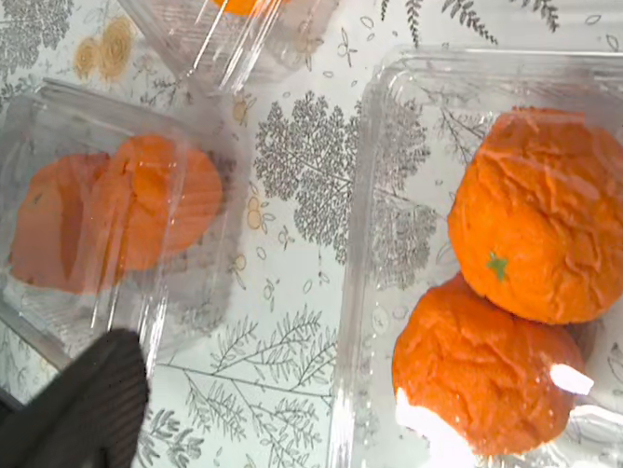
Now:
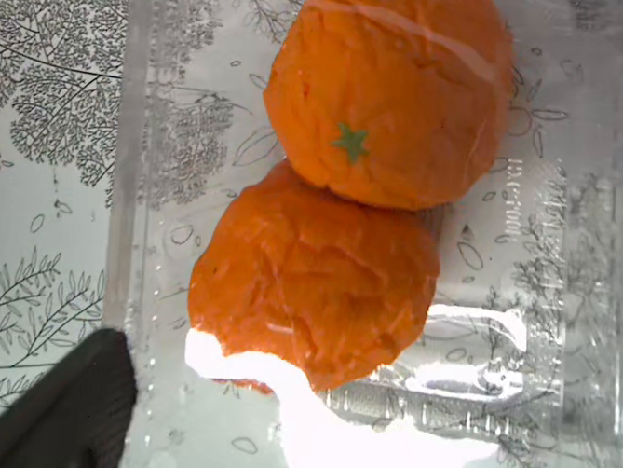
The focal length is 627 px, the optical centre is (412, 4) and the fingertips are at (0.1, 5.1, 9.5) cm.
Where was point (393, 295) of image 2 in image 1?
[529, 390]
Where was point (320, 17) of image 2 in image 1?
[477, 168]
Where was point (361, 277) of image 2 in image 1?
[505, 371]
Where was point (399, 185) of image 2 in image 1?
[535, 304]
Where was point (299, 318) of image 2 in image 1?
[460, 393]
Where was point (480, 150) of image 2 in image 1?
[601, 284]
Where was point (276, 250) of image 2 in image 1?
[445, 338]
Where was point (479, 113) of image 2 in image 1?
[596, 254]
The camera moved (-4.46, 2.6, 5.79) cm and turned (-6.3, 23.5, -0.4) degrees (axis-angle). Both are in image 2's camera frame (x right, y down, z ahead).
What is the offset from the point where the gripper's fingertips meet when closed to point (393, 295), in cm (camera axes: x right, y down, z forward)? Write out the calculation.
Same point in image 1: (529, 390)
Lens distortion: small
With the camera's turn undone = (529, 390) rotated by (6.3, -23.5, 0.4) degrees = (266, 303)
Shift in x = 266 − 393 = -127 px
Pixels from centre = 266 − 412 = -146 px
Depth = (focal length × move right − pixels from centre × move ahead) / shift = (627 × (-4.46) − (-146) × 5.79) / (-127) = (-2796.42 − (-845.34)) / (-127) = -1951.08 / (-127) = 15.4 cm
Right of the camera ≈ -0.5 cm
Down from the camera ≈ 6.7 cm
From the fingertips = (right, down, depth) − fingertips = (-0.5, 6.7, 15.4) − (0.1, 5.1, 9.5) = (-0.6, 1.6, 5.9) cm
Between the fingers? no
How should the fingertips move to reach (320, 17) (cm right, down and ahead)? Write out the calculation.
Same point in image 1: (477, 168)
Lens distortion: small
With the camera's turn undone = (477, 168) rotated by (6.3, -23.5, 0.4) degrees = (214, 100)
Shift in x = 214 − 320 = -106 px
Pixels from centre = 214 − 412 = -198 px
Depth = (focal length × move right − pixels from centre × move ahead) / shift = (627 × (-4.46) − (-198) × 5.79) / (-106) = (-2796.42 − (-1146.42)) / (-106) = -1650 / (-106) = 15.6 cm
Right of the camera = (x − centre x) × depth / focal length = (320 − 412) × 15.6 / 627 = -2.3 cm
Down from the camera = (y − centre y) × depth / focal length = (17 − 4) × 15.6 / 627 = 0.3 cm
From the fingertips = (right, down, depth) − fingertips = (-2.3, 0.3, 15.6) − (0.1, 5.1, 9.5) = (-2.4, -4.8, 6.1) cm
Between the fingers? no
